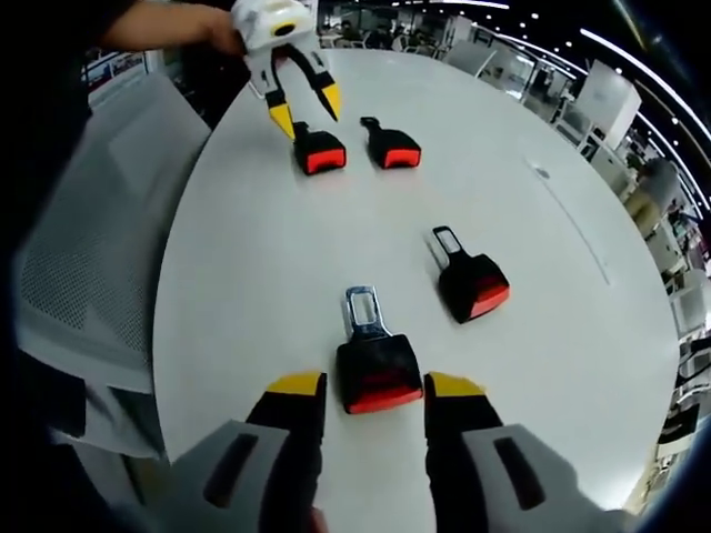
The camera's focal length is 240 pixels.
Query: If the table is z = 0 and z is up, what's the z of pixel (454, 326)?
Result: 0 centimeters
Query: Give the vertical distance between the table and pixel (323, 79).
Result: 10 centimeters
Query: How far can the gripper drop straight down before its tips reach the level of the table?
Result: 3 centimeters
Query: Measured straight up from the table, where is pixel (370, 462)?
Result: 0 centimeters
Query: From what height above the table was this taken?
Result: 17 centimeters
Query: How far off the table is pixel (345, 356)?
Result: 2 centimeters
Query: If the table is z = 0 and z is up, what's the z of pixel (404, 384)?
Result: 3 centimeters
